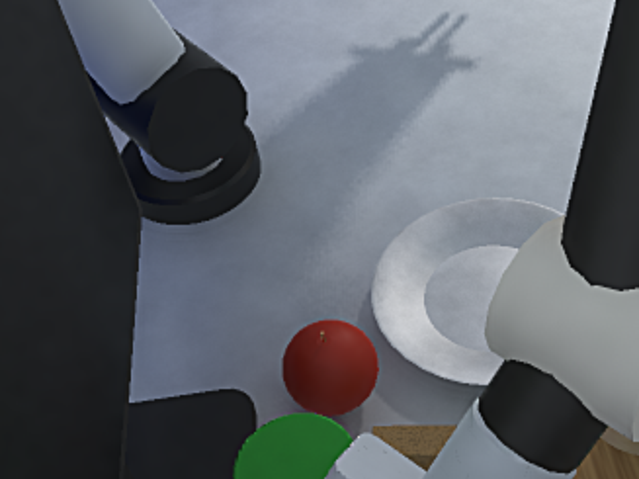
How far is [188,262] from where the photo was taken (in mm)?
952

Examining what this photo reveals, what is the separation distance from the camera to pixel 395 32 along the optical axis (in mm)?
1153

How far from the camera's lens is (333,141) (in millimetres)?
1040

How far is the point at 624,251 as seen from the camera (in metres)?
0.44

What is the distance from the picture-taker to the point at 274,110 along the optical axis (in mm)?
1087

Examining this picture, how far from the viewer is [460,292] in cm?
87.0

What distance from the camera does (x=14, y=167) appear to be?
0.60m

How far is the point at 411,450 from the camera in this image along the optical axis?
0.73m

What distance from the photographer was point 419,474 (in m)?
0.56
